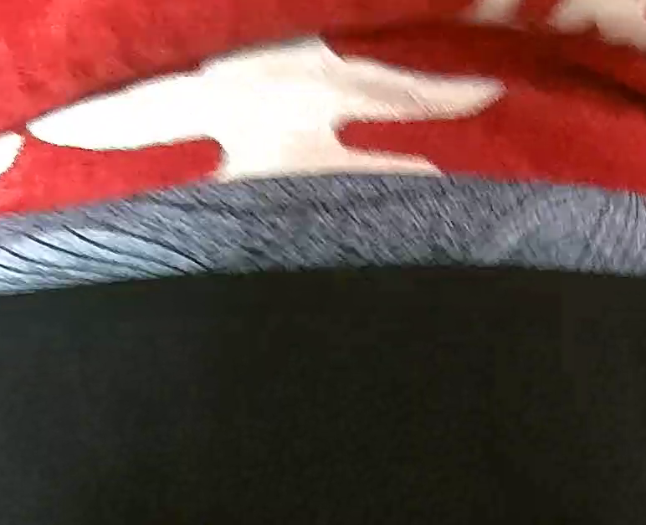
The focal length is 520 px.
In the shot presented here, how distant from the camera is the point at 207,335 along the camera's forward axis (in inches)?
5.40

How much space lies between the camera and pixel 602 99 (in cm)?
20.5

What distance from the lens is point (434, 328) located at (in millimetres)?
139

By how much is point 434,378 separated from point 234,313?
5.7 cm

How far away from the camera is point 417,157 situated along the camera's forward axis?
18.4 centimetres

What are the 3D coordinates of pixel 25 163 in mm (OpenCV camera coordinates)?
(-118, -46, 181)

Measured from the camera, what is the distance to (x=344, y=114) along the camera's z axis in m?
0.19

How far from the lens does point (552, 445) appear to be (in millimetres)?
124

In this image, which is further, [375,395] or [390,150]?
[390,150]

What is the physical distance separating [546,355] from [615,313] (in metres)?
0.03

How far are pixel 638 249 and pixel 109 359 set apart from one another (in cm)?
17.2

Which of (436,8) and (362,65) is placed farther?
(362,65)

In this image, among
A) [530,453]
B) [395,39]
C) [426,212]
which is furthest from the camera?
[395,39]

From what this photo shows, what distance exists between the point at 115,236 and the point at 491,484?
12.2cm

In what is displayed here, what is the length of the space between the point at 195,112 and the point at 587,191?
140 millimetres

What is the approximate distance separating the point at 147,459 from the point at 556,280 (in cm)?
13.0

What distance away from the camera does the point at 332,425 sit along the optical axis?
0.13m

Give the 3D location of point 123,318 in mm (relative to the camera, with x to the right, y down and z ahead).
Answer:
(-57, 14, 140)

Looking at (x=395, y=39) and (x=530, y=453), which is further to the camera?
(x=395, y=39)

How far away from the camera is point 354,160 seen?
7.22 inches

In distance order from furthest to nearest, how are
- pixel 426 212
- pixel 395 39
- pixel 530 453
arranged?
1. pixel 395 39
2. pixel 426 212
3. pixel 530 453

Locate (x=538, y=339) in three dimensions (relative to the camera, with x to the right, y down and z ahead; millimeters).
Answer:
(62, 20, 139)

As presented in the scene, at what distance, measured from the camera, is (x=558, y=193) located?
0.15 m
